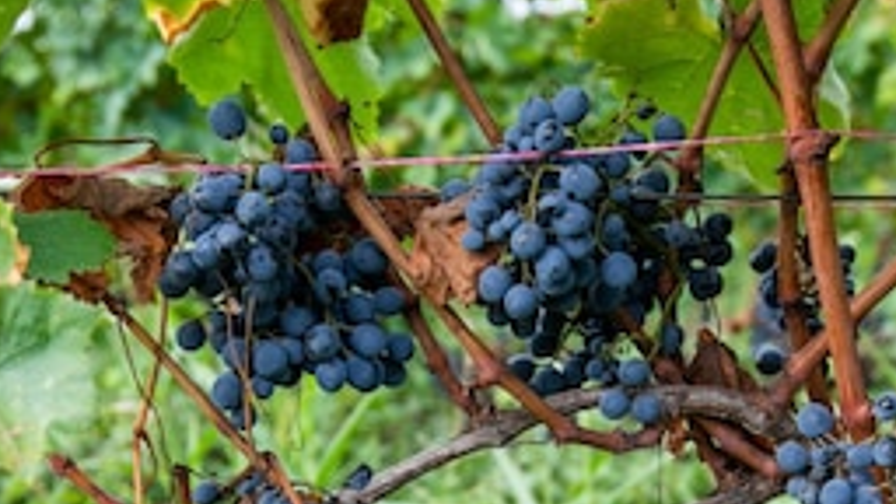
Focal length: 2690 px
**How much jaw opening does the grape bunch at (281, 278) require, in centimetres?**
8.0

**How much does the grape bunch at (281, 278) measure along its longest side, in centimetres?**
11.6

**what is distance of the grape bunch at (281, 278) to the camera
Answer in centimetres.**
99.4

